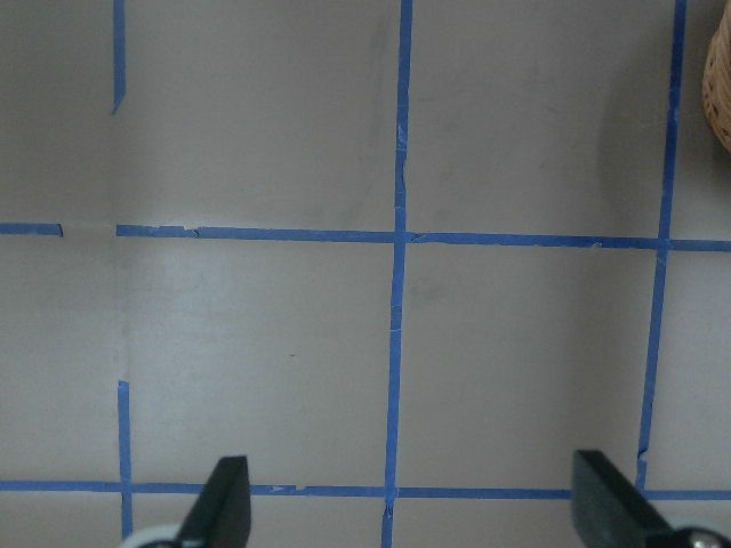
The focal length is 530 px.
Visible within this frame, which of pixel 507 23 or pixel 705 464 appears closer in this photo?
pixel 507 23

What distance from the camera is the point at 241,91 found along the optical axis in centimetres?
45.3

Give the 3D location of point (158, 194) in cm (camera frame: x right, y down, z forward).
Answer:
(-18.3, -6.9, 46.3)

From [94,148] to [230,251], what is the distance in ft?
0.47

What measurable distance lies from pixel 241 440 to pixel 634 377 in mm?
367

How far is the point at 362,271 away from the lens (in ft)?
1.55

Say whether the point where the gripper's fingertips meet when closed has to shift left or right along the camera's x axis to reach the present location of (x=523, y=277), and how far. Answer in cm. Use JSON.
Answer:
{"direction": "right", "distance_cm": 12.8}

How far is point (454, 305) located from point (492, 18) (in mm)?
248

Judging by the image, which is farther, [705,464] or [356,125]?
[705,464]

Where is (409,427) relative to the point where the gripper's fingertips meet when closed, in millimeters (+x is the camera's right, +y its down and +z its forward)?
(27, 84, 331)

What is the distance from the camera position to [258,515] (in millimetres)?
499

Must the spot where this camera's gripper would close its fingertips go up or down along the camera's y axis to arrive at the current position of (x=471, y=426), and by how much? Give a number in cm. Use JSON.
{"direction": "down", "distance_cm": 8.4}

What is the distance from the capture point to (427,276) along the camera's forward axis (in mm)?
475

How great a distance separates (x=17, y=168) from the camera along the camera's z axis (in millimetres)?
458

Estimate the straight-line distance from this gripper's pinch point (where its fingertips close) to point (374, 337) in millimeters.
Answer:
320

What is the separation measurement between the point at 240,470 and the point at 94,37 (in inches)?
17.51

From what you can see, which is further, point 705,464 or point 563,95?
point 705,464

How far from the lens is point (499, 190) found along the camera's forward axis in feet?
1.53

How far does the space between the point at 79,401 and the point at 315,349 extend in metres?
0.22

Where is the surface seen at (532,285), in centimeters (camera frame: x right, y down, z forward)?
(14.8, 1.1, 47.7)

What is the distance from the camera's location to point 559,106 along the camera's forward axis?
0.46 m

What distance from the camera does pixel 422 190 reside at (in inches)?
18.32

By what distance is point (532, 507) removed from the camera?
0.50 meters

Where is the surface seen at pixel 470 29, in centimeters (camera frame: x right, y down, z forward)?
(8.6, -20.8, 45.0)

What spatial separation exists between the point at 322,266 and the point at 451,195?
0.426ft
